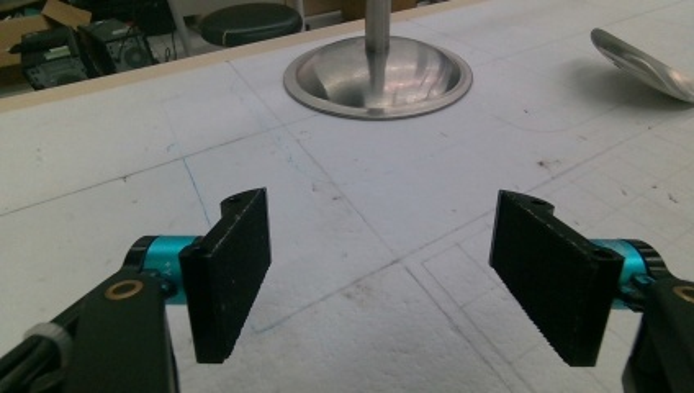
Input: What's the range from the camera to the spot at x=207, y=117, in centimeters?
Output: 24.5 cm.
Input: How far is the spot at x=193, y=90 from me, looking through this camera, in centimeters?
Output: 27.6 cm.
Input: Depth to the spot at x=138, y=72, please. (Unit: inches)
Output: 12.1 in.
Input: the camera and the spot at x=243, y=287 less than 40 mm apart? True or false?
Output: False.
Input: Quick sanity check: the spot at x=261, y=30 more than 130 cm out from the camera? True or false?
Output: False.
